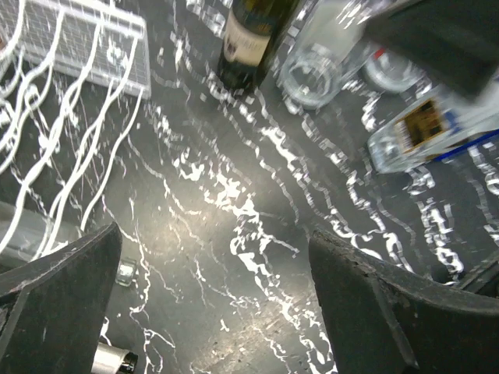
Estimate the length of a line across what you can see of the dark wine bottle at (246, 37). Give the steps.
Physical size: about 6.7 cm
Opposite edges: (225, 28), (276, 50)
Apparent size = sqrt((276 - 225)^2 + (50 - 28)^2) = 56 px
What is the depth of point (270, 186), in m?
0.466
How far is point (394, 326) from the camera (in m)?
0.076
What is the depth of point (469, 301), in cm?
6.7
